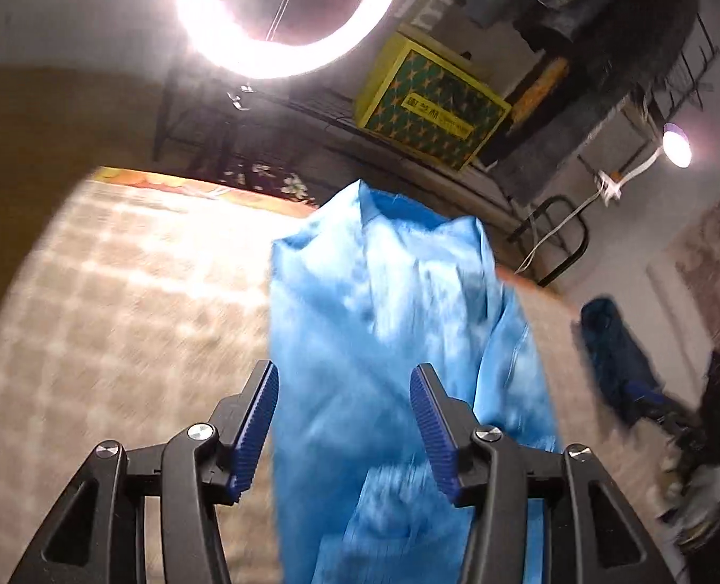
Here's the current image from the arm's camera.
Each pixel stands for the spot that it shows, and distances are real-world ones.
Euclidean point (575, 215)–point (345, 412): 140.0 centimetres
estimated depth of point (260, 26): 24.0 centimetres
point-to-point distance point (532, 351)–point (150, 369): 41.3 centimetres
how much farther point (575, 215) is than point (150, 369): 97.8 centimetres
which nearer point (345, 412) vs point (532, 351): point (345, 412)
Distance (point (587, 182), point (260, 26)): 147.4 centimetres
